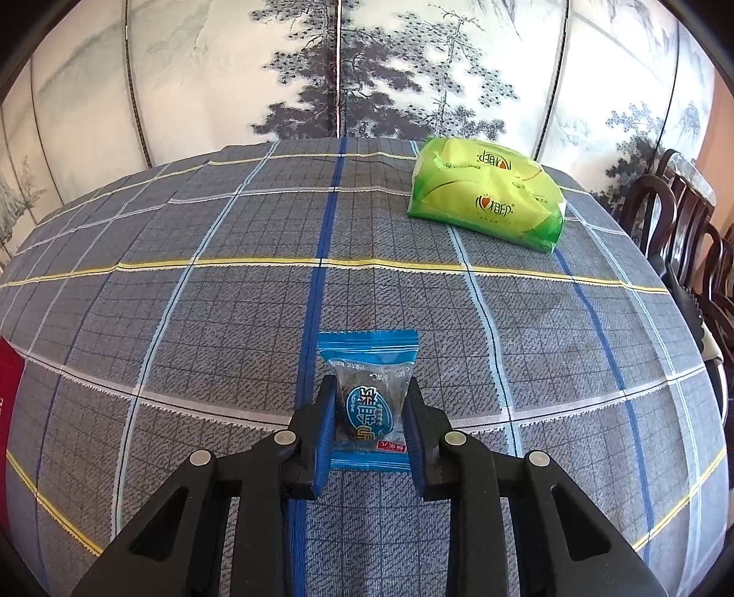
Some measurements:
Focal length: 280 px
Input: Camera-to-point at (423, 263) range? Answer in millimetres.
Output: approximately 193 millimeters
Input: please estimate depth for the point at (584, 228)
Answer in millimetres.
Output: approximately 257 millimeters
Input: Ranking the point at (395, 337) and the point at (514, 465) by distance from the camera, which comes out farther?
Output: the point at (395, 337)
Input: Estimate the distance from the camera to the point at (544, 357). Answer in millimetres.
Output: approximately 147 millimeters
Input: Could you estimate how far the point at (424, 209) is from the camera? Answer in millimetres.
Output: approximately 216 millimeters
Input: What distance separates the point at (352, 136) from the camera? Answer in millimetres.
Output: approximately 490 millimeters
